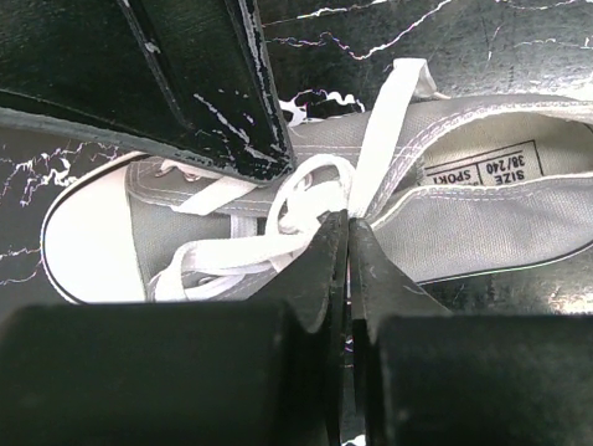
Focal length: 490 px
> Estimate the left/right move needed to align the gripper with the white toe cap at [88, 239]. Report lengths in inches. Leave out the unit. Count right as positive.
-4.5
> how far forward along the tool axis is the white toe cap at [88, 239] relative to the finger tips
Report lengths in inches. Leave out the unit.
1.1
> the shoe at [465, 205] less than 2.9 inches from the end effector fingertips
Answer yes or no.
yes
